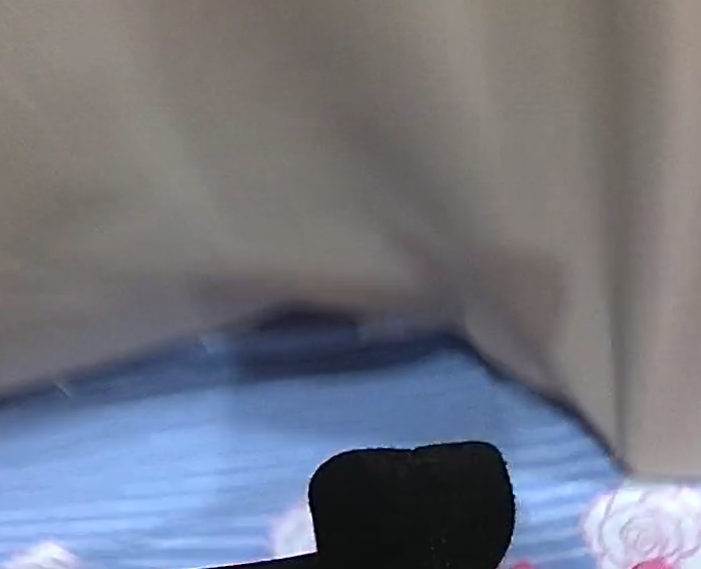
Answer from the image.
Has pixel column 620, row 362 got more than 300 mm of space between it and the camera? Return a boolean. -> False
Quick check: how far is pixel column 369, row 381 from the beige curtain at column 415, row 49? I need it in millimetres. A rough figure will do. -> About 116 mm
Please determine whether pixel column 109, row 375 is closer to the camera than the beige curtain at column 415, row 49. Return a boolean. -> False
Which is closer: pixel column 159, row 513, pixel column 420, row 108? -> Pixel column 420, row 108
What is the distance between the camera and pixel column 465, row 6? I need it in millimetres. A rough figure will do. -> About 108 mm
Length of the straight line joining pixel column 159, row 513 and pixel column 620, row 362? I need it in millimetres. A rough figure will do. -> About 144 mm
